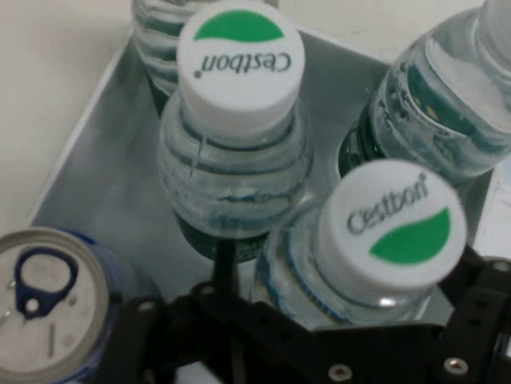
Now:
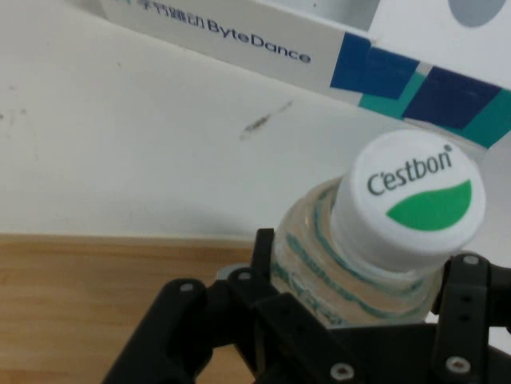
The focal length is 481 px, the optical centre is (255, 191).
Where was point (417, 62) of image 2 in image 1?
out of view
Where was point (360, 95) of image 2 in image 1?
out of view
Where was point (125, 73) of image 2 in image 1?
out of view
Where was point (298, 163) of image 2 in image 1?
out of view
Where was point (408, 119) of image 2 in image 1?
out of view
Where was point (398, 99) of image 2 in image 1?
out of view
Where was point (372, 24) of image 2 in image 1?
out of view
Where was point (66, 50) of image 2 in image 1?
out of view
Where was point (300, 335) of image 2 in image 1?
on the gripper
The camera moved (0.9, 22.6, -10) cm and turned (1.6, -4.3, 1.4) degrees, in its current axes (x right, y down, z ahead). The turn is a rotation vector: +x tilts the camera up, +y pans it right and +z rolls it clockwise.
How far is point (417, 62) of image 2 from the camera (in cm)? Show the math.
In image 1: out of view, so can't triangulate
Depth ≈ 29.2 cm
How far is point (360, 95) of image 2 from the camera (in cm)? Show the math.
In image 1: out of view, so can't triangulate
Depth ≈ 34.8 cm
